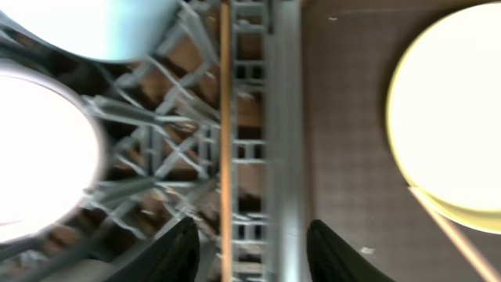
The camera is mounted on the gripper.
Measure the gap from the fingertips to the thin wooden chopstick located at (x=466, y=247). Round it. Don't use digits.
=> twenty-four centimetres
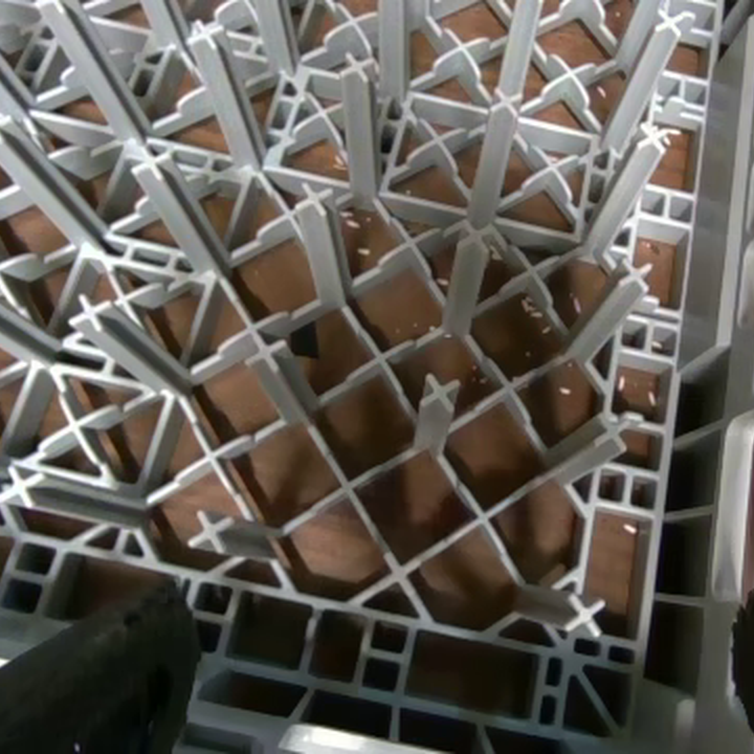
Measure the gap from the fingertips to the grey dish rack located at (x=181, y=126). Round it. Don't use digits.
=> thirty centimetres
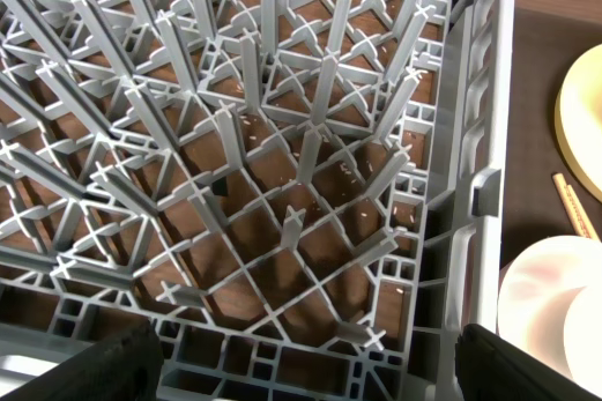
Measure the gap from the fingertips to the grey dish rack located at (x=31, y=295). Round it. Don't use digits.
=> twenty-six centimetres
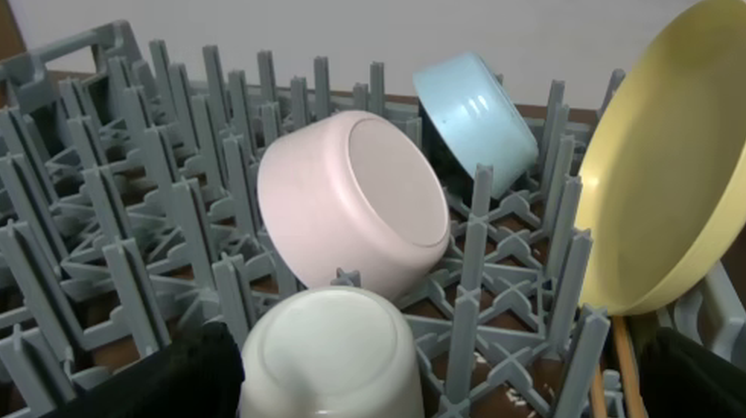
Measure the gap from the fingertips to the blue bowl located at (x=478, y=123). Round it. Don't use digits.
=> twenty-six centimetres
